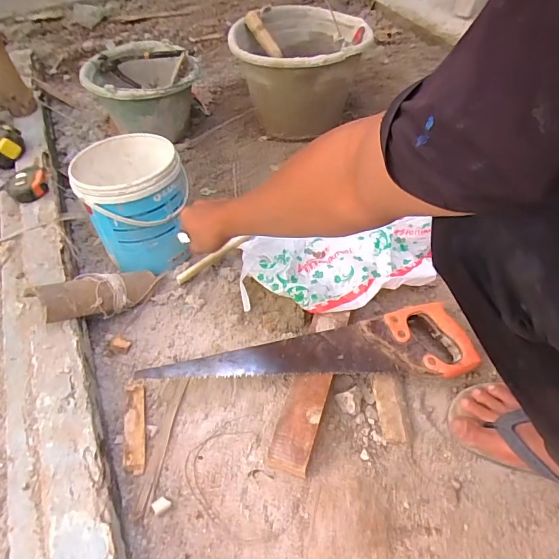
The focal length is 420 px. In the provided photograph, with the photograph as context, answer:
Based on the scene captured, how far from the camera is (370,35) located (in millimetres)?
859

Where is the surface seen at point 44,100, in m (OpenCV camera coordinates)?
(-0.590, -0.450, 1.058)

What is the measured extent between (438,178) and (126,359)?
55.5cm

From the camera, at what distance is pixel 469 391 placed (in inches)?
22.38

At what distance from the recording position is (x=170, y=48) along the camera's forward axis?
979mm

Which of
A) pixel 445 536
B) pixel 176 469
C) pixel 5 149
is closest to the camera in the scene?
pixel 445 536

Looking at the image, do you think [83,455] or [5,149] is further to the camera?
[5,149]

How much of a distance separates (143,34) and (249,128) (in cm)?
83.5

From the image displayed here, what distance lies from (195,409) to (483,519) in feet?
1.255

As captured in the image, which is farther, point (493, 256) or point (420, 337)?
point (420, 337)

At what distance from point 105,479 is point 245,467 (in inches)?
6.49

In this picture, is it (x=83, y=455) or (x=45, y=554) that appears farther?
(x=83, y=455)

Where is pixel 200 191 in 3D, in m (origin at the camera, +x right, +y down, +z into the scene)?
(-0.170, -0.190, 0.907)

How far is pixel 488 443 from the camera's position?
0.523m

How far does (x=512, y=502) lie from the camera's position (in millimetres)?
506

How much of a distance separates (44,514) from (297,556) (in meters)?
0.282

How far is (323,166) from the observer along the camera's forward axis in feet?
1.092

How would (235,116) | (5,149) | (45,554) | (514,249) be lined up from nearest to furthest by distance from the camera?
(514,249), (45,554), (5,149), (235,116)

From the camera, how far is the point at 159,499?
1.638 feet

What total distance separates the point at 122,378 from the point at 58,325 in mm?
119

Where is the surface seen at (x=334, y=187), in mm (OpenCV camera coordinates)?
(44, -73, 334)

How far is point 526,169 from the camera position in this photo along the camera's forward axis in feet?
0.644

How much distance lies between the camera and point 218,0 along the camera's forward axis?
1670 millimetres
